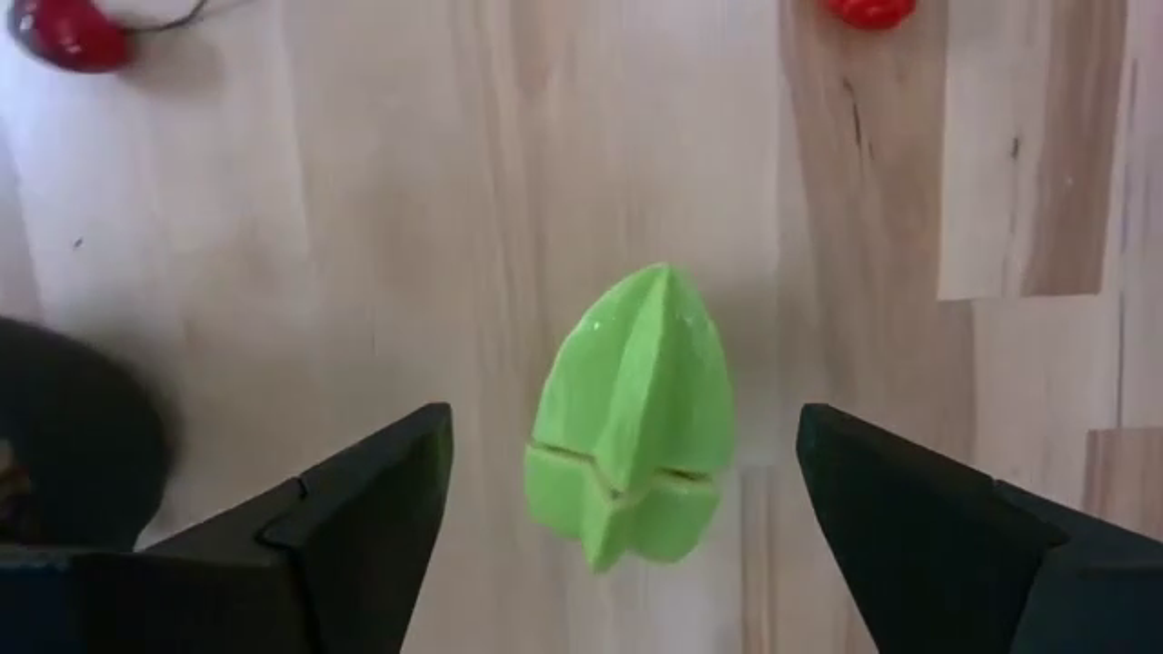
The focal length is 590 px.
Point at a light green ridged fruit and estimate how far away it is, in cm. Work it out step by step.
Location: (627, 453)
Edges: (595, 569), (679, 275)
Size in the image = sqrt((679 - 595)^2 + (569 - 275)^2) = 306 px
True size: about 7.4 cm
Depth = focal length * true size / size in the image = 590 * 7.4 / 306 = 14.3 cm
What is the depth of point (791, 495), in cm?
18.1
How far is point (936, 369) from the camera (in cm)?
17.2
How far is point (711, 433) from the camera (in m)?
0.143
